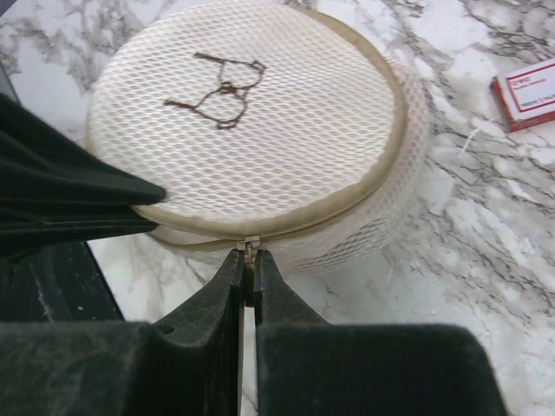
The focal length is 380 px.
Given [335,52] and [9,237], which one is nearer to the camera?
[9,237]

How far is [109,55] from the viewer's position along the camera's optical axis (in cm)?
40.8

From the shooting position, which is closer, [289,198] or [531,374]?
[289,198]

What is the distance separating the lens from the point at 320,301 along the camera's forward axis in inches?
10.73

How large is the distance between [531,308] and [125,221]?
0.239 metres

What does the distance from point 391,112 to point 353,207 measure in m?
0.051

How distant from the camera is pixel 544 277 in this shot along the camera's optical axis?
0.768ft

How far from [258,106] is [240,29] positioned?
0.179 feet

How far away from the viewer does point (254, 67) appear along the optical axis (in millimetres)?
187

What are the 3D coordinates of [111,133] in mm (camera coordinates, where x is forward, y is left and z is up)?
(170, 76, 34)

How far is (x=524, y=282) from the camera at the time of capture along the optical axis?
237 millimetres

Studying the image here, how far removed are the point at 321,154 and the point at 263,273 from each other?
0.068 meters

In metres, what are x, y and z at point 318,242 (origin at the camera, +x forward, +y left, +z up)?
(0.165, -0.018, -0.015)

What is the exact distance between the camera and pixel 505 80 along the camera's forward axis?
255 millimetres

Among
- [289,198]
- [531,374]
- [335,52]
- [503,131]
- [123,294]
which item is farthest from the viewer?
[123,294]

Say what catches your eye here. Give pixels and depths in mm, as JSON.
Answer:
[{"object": "bag", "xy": [244, 121], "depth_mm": 171}]

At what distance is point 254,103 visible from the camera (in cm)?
17.6

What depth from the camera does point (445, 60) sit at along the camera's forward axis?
0.946 feet
